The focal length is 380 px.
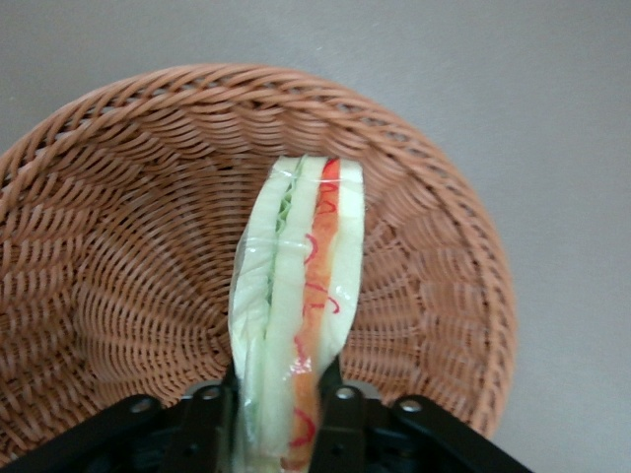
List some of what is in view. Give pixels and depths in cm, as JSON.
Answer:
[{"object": "sandwich", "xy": [299, 305], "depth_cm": 13.8}, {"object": "basket", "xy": [118, 266], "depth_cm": 22.5}]

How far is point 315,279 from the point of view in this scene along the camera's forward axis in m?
0.143

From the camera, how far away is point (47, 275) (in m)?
0.216

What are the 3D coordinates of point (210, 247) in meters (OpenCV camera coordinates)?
(-0.064, 0.004, 0.228)

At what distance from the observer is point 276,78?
6.51 inches

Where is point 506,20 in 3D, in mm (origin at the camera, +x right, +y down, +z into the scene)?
(107, -126, 216)

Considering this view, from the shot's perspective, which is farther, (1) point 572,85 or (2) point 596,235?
(2) point 596,235

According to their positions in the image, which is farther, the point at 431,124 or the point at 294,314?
the point at 431,124

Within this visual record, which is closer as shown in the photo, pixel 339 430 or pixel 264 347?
pixel 339 430

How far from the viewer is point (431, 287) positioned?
228 millimetres

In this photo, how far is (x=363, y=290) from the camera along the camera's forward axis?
0.771 feet

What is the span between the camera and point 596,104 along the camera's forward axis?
22.8 cm

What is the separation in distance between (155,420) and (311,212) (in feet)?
0.294

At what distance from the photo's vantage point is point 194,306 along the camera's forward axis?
233 mm

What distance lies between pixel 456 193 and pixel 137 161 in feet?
0.541

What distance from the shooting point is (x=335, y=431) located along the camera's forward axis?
0.308 ft

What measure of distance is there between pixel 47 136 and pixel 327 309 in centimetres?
14.6

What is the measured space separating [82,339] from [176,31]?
0.640ft
